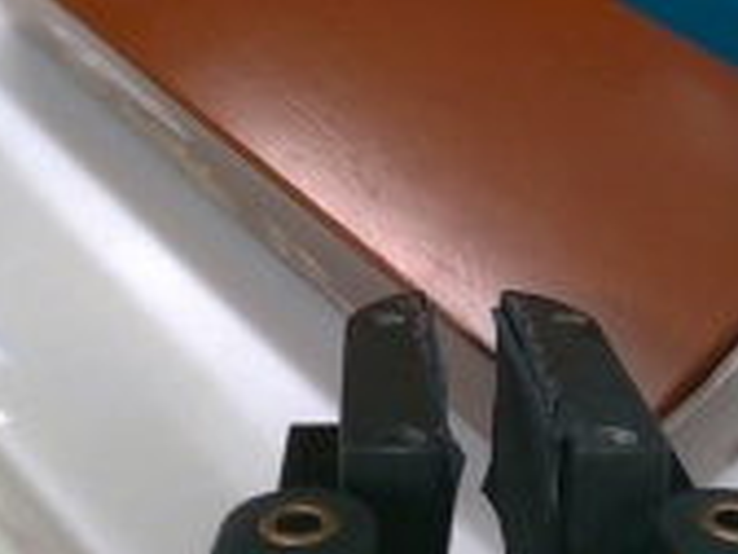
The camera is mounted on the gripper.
how about the brown box at <401, 63>, is it farther than 10 centimetres from the camera
Return a boolean.

True

how about the surface at <555, 182>, is it farther than 5.2 centimetres from the camera
Return a boolean.

True

how about the surface at <213, 345>, is it farther than 40 centimetres from the camera
Return a boolean.

False

